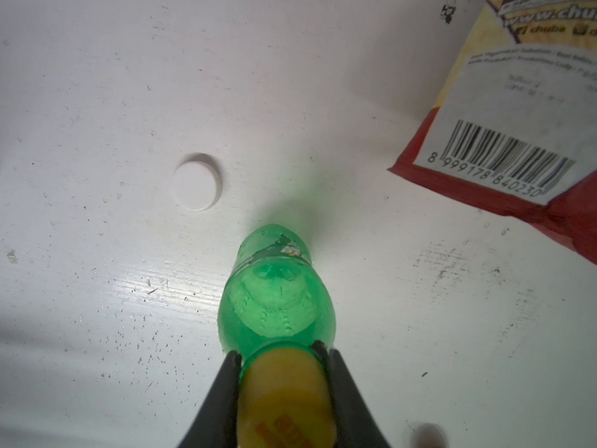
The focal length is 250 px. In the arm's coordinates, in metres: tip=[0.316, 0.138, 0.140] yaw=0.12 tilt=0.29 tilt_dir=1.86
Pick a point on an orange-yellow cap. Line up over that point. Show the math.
Orange-yellow cap: pixel (286, 417)
Spot straight below the gripper: (284, 364)
Error right in the picture ≈ 0.002 m
Error up in the picture ≈ 0.006 m, after correcting for the viewing angle (in raw pixels, the point is below the landing spot)
Picture right, in the arm's axes = (cos(yaw), sin(yaw)) = (cos(0.12), sin(0.12)) = (0.993, 0.120)
Picture up, in the arm's axes = (-sin(yaw), cos(yaw)) = (-0.120, 0.993)
Move = error right * picture right + error up * picture up = 0.002 * (0.993, 0.120) + 0.006 * (-0.120, 0.993) = (0.001, 0.006) m
Goal = tip + move = (0.316, 0.138) + (0.001, 0.006) = (0.317, 0.144) m
Distance to move = sqrt(0.001^2 + 0.006^2) = 0.006 m
Lined up to begin with (within 0.02 m)? 0.006 < 0.02, so yes
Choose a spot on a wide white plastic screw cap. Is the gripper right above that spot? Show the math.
Wide white plastic screw cap: pixel (196, 178)
Spot straight below the gripper: (284, 364)
Error right in the picture ≈ -0.079 m
Error up in the picture ≈ 0.062 m
Picture right, in the arm's axes = (cos(yaw), sin(yaw)) = (cos(0.12), sin(0.12)) = (0.993, 0.120)
Picture up, in the arm's axes = (-sin(yaw), cos(yaw)) = (-0.120, 0.993)
Move = error right * picture right + error up * picture up = -0.079 * (0.993, 0.120) + 0.062 * (-0.120, 0.993) = (-0.086, 0.052) m
Goal = tip + move = (0.316, 0.138) + (-0.086, 0.052) = (0.230, 0.190) m
Distance to move = sqrt((-0.086)^2 + 0.052^2) = 0.100 m
Lined up (within 0.02 m)? 0.100 >= 0.02, so no
